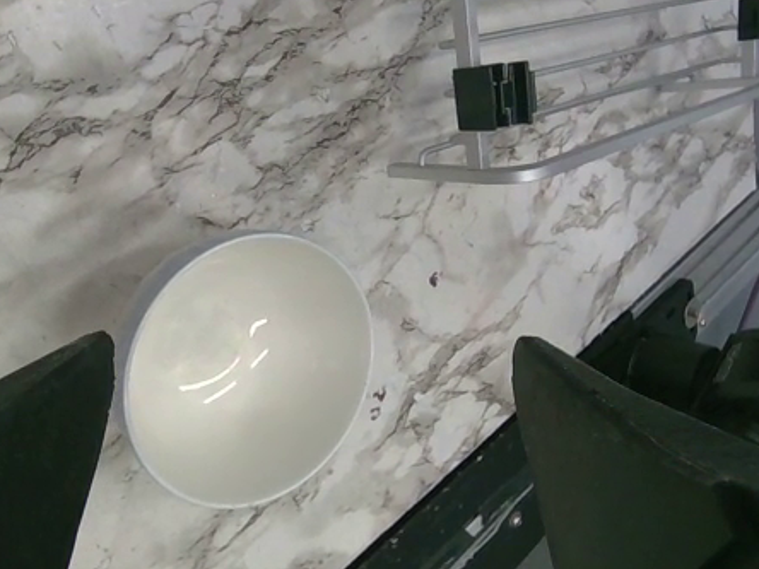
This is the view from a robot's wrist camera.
Which side of the image, left or right, is nearer to the white bowl @ (243,368)?
=> left
Which side of the image is free of the black clip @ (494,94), left or right?
=> left
Which thirds line could the white bowl @ (243,368) reach without crossing the centre of the frame: left or right?
=> left
